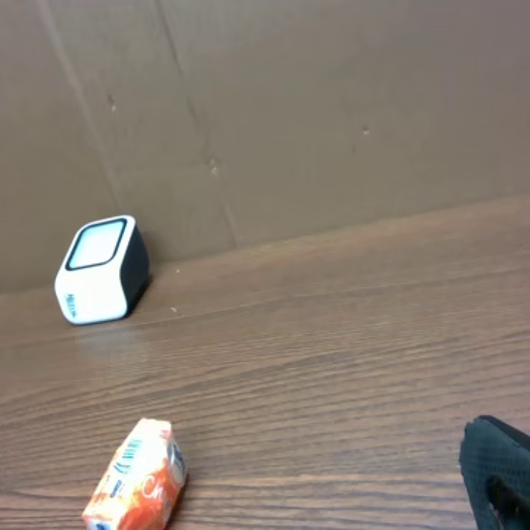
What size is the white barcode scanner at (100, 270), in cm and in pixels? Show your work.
Physical size ≈ 11.9 cm
Edges: (54, 281), (148, 260)
Apparent size = √((148 − 54)² + (281 − 260)²) = 96 px
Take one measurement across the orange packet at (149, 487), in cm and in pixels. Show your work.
Physical size ≈ 4.7 cm
Edges: (109, 466), (176, 501)
Apparent size = √((176 − 109)² + (501 − 466)²) = 76 px
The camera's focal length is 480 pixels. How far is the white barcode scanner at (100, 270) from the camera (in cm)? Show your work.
Distance = focal length × physical size / apparent size = 480 × 11.9 / 96 = 59.5 cm
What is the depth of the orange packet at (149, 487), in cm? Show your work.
Distance = focal length × physical size / apparent size = 480 × 4.7 / 76 = 29.7 cm
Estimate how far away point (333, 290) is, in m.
0.491
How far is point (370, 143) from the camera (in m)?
0.570
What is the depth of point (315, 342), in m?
0.424
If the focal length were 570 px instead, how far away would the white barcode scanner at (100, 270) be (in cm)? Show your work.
Distance = focal length × physical size / apparent size = 570 × 11.9 / 96 = 70.7 cm
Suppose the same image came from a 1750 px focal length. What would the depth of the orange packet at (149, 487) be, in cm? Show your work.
Distance = focal length × physical size / apparent size = 1750 × 4.7 / 76 = 108.2 cm
